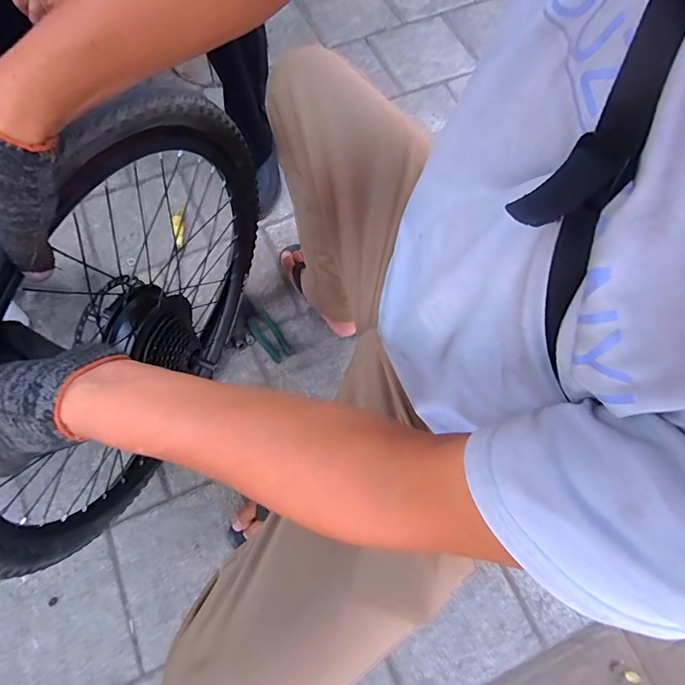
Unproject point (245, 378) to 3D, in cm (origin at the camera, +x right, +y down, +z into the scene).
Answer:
(-20.6, 7.7, 95.3)

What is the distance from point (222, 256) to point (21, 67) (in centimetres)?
51.4

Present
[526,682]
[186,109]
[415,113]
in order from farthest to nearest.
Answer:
[415,113]
[526,682]
[186,109]

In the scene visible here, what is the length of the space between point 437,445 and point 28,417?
0.912 ft

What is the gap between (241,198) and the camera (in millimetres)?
742

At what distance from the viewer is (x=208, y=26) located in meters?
0.331

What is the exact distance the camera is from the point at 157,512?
2.765 ft

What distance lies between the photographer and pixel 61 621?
77.2 cm

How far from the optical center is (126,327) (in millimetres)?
590

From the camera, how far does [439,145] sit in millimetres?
370

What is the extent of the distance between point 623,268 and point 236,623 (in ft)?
1.296

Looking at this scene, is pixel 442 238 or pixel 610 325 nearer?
pixel 610 325

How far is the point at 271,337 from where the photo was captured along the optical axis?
980 mm

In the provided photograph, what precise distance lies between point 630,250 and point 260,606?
38.6 cm

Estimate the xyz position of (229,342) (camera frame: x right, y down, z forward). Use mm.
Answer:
(-239, -1, 959)

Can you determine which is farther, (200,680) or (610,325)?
(200,680)

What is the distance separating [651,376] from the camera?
0.166 meters

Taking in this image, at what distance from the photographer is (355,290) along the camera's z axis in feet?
1.838

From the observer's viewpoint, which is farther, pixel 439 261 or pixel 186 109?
pixel 186 109

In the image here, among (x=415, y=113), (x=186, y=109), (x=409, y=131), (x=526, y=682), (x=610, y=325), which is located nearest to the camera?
(x=610, y=325)

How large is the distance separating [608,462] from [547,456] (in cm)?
2.4

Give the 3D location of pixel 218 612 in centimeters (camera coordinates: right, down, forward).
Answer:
(-11.0, 23.9, 40.0)

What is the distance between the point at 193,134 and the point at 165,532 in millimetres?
677
